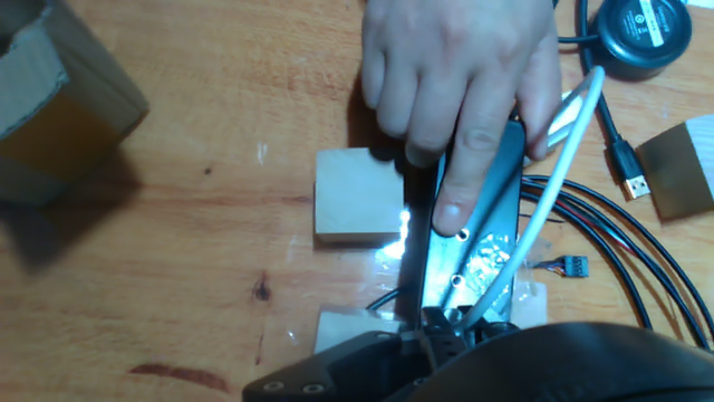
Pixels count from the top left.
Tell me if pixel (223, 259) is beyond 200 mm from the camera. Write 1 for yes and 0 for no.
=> 1
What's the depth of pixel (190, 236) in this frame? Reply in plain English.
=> Pixel (190, 236) lies at roughly 323 mm from the camera.
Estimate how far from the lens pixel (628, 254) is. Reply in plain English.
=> The distance between the lens and pixel (628, 254) is 318 mm.
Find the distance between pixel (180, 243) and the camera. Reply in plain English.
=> From the viewpoint of this photo, pixel (180, 243) is 322 mm away.
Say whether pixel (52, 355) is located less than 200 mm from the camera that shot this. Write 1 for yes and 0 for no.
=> 0
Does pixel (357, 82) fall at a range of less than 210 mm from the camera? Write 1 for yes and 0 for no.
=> 0
